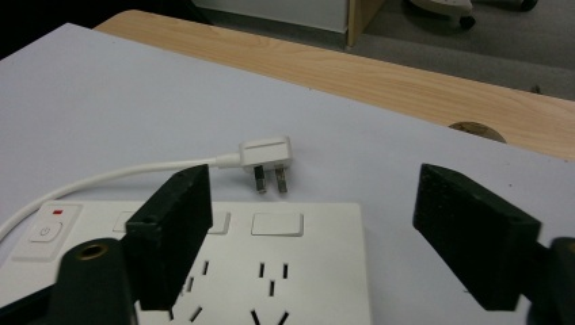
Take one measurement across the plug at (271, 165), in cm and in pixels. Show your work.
Real size ≈ 3.2 cm
Opposite edges: (242, 165), (288, 165)
Size in the image = 288 - 242 = 46 px
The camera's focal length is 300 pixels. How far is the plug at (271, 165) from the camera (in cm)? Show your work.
Distance from the camera = focal length · real size / size in the image = 300 · 3.2 / 46 = 20.9 cm
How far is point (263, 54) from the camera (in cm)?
36.8
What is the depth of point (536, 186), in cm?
19.6
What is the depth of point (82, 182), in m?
0.23
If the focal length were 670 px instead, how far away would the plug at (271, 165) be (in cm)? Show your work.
Distance from the camera = focal length · real size / size in the image = 670 · 3.2 / 46 = 46.6 cm
